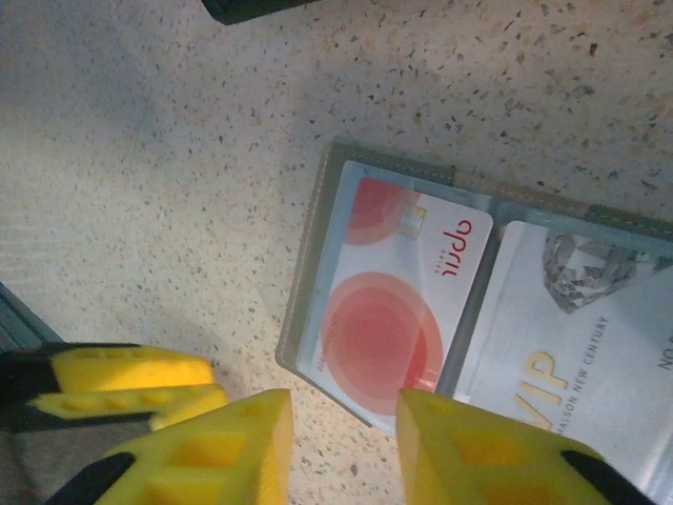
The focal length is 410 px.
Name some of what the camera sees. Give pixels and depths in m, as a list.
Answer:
- vip card (573,368): 0.119 m

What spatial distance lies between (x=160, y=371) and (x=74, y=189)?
0.230 m

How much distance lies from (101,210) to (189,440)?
287 mm

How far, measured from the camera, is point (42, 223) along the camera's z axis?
37.4 cm

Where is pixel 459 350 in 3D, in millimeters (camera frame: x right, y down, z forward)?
(41, 32, 138)

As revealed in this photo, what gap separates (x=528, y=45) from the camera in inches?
5.13

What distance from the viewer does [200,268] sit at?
0.776 ft

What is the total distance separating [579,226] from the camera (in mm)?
117

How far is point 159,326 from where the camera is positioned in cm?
26.5

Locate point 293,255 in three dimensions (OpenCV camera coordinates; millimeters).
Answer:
(-21, -1, 193)

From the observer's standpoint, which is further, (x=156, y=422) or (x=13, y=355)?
(x=13, y=355)

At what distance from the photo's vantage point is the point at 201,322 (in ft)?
0.781

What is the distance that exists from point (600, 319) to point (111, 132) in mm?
313

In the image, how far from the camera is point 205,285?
0.768 ft

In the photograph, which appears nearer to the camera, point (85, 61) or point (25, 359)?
point (25, 359)

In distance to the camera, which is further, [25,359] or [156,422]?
[25,359]

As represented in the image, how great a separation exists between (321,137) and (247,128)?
4.9 cm

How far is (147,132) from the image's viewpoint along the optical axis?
26.4cm
